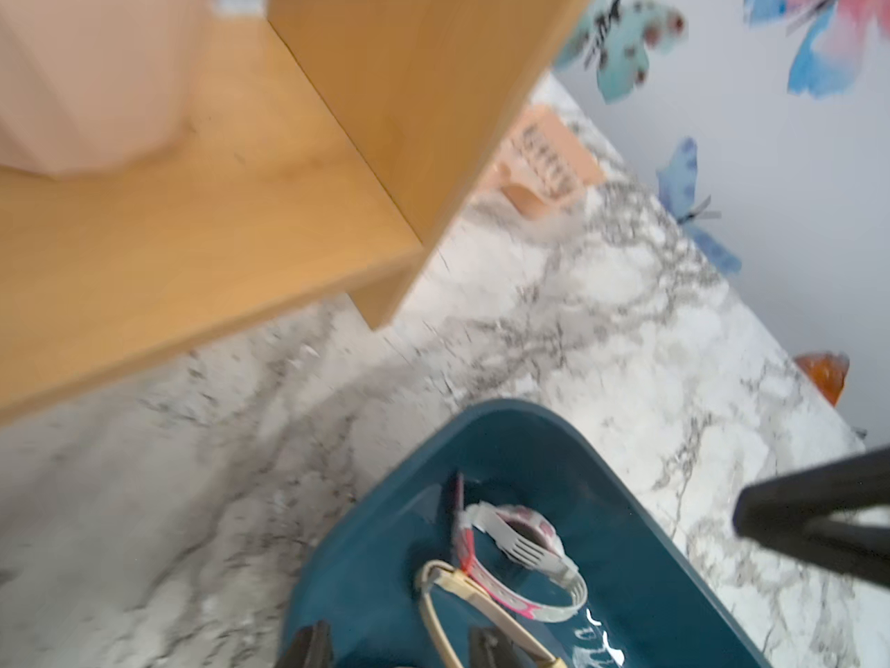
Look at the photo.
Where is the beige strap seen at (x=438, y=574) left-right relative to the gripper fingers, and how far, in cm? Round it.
2 cm to the right.
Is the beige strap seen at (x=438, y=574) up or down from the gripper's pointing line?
Down.
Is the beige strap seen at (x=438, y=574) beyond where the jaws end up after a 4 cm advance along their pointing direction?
Yep.
